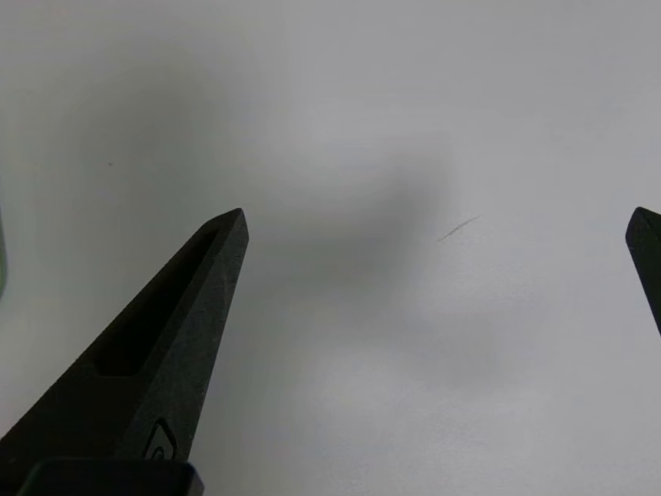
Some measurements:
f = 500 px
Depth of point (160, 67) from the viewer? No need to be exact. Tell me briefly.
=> The depth of point (160, 67) is 24 centimetres.
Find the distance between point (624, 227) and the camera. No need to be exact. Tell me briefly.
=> Point (624, 227) sits 23 centimetres from the camera.
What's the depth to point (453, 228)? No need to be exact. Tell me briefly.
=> The depth of point (453, 228) is 23 centimetres.
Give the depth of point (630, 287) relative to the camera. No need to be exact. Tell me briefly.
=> The camera's distance to point (630, 287) comes out to 23 centimetres.
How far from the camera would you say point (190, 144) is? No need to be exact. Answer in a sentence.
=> From where the picture was taken, point (190, 144) is about 24 centimetres away.
